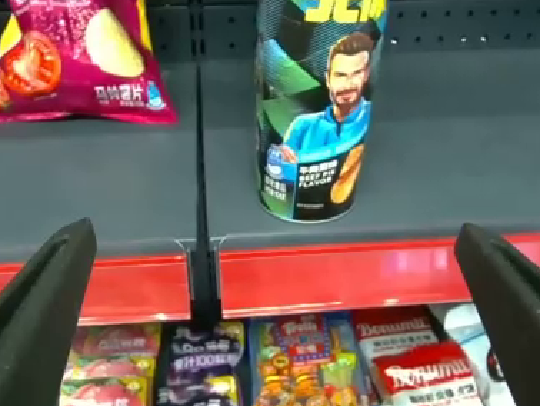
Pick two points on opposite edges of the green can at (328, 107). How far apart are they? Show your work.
True size ~ 5.9 cm
Opposite edges: (257, 107), (370, 107)
Size in pixels = 370 - 257 = 113 px
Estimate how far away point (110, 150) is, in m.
0.353
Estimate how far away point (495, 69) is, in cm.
46.4
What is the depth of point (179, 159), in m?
0.342
